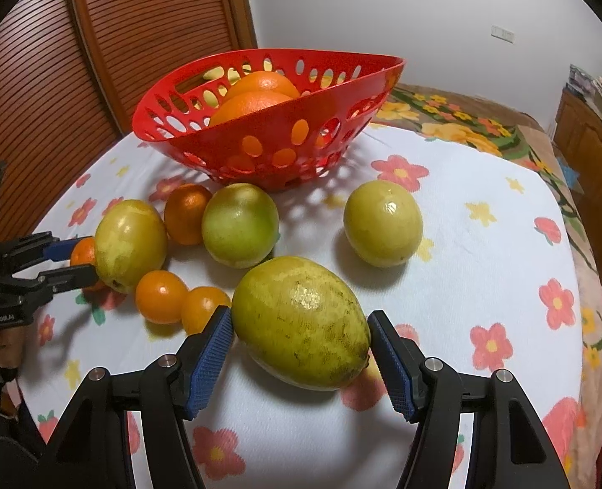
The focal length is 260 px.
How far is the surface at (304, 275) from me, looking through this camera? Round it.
Somewhere near 10 cm.
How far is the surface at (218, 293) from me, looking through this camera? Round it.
Somewhere near 14 cm.
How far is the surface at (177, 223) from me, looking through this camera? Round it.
Somewhere near 16 cm.
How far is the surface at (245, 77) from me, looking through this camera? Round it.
Somewhere near 22 cm.
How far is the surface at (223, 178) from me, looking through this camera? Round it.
Somewhere near 19 cm.
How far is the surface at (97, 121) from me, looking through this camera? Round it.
Somewhere near 58 cm.
